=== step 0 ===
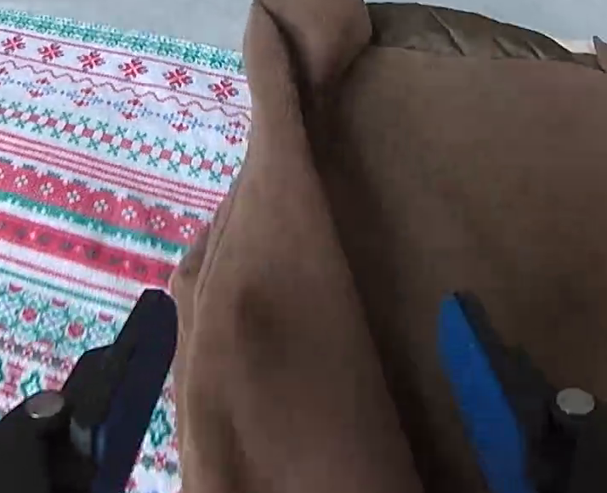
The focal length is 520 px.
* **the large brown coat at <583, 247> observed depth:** 7.8 inches
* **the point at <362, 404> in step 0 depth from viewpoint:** 5.3 inches
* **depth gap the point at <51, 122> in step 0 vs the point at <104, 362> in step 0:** 5.9 inches
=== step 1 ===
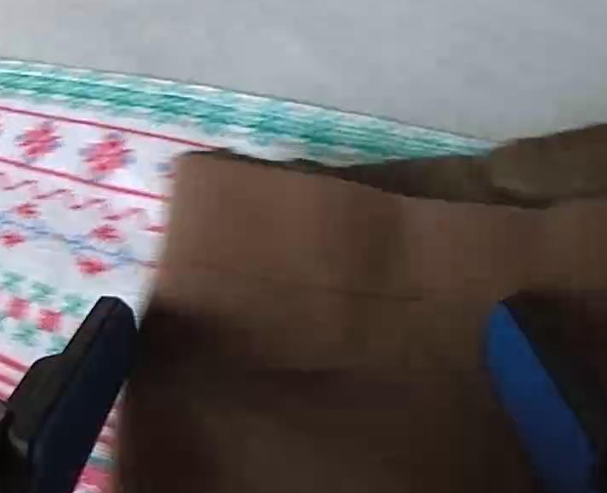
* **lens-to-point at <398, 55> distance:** 7.1 inches
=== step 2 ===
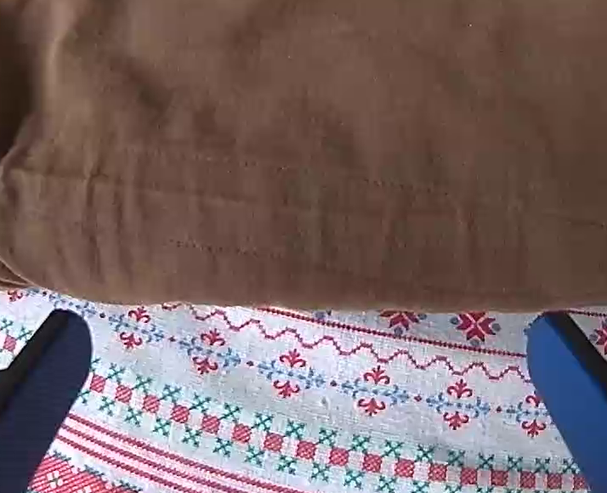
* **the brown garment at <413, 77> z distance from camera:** 7.6 inches
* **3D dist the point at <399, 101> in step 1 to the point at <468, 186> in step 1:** 2.1 inches
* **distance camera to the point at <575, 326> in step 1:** 4.3 inches
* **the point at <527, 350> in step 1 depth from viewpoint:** 3.6 inches
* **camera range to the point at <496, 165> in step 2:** 7.1 inches
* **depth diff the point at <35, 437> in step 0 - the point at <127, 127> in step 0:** -7.1 inches
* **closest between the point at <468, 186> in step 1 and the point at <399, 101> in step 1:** the point at <468, 186> in step 1
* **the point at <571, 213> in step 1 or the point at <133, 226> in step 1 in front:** the point at <571, 213> in step 1
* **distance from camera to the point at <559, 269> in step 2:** 6.7 inches
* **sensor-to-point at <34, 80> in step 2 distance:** 7.4 inches
